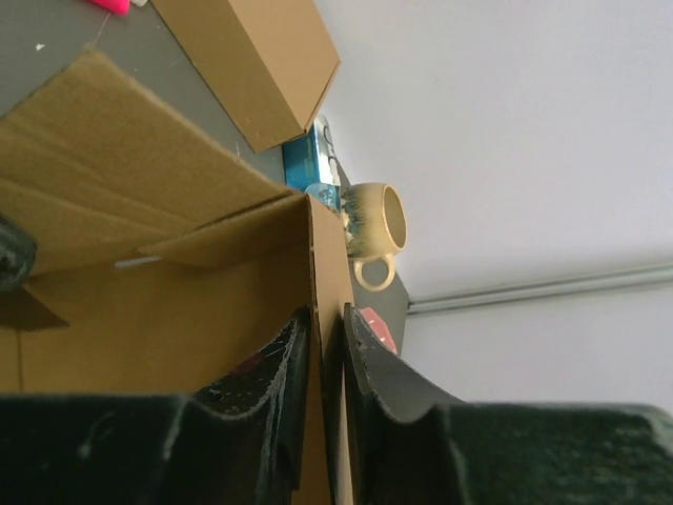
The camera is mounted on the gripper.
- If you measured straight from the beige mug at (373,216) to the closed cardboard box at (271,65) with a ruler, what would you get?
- approx. 0.198m
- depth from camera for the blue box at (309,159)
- approx. 0.468m
